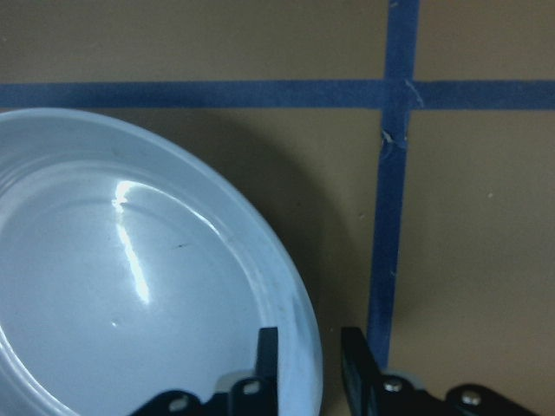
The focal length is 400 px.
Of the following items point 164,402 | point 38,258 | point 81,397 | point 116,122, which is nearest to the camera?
point 164,402

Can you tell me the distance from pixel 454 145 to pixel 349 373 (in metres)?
0.089

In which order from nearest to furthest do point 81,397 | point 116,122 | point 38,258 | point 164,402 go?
point 164,402
point 116,122
point 38,258
point 81,397

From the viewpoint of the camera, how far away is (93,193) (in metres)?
0.170

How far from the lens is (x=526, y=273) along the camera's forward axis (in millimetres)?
151

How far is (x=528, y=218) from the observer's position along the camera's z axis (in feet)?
0.478

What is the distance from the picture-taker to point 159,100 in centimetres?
15.8

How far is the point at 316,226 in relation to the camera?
16.1 cm

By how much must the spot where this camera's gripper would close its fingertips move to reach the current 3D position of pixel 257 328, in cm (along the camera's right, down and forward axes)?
(-2.1, -0.5, 1.4)

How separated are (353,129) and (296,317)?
76 mm

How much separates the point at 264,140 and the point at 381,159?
0.044m

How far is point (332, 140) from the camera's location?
0.493 ft

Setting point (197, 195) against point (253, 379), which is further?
point (197, 195)

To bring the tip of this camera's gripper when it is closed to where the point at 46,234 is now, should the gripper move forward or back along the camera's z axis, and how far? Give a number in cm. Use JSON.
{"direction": "forward", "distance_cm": 2.1}

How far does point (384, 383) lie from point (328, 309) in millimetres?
58

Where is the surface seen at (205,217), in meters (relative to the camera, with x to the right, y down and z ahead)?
(-0.029, 0.004, 0.161)

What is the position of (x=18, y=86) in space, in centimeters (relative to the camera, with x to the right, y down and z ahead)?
(-10.9, -5.1, 16.8)

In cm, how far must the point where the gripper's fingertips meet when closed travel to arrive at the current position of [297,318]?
1.5

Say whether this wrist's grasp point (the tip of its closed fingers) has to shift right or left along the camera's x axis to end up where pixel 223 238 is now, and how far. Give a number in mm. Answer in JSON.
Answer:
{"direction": "left", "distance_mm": 34}

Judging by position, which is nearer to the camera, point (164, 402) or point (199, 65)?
point (164, 402)

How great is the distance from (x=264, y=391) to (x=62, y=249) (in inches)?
4.79

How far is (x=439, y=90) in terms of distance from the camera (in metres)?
0.139

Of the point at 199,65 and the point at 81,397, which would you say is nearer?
the point at 199,65

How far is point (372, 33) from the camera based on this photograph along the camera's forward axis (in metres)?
0.138

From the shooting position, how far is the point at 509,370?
0.164 m

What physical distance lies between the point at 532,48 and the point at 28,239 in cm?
21.4

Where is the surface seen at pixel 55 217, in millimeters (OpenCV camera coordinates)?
(-99, 4, 178)
